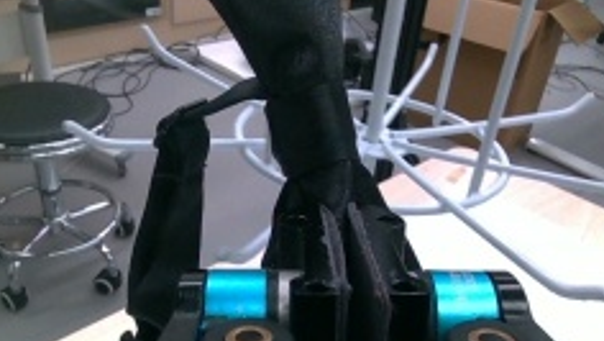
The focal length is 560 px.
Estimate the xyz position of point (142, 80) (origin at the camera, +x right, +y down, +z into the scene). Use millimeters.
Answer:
(-700, -387, 2447)

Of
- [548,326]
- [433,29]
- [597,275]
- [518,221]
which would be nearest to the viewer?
[548,326]

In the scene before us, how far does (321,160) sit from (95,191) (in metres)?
1.588

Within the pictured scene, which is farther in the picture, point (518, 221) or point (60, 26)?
point (60, 26)

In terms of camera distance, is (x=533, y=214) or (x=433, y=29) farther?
(x=433, y=29)

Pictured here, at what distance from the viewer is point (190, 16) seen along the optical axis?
284.2cm

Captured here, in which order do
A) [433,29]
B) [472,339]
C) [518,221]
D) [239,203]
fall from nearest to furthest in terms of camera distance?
1. [472,339]
2. [518,221]
3. [239,203]
4. [433,29]

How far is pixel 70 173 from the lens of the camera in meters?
1.727

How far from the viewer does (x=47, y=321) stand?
47.52 inches

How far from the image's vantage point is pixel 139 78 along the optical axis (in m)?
2.464

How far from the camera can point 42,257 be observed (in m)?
1.246

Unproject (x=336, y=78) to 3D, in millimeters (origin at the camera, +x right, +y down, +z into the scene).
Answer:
(7, -19, 118)

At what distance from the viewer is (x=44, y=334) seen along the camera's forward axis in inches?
46.36

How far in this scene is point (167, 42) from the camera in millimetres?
2807

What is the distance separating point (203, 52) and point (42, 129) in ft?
5.708

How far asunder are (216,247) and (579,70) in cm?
247.4

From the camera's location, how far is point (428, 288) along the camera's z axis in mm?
83

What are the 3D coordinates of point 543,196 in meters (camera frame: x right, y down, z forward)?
(0.266, 0.029, 0.622)

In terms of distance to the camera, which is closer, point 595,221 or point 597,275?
point 597,275

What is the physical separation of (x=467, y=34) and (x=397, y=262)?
193.9cm

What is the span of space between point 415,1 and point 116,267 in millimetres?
959

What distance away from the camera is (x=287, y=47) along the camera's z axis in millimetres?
110

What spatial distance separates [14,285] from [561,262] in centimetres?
115.7
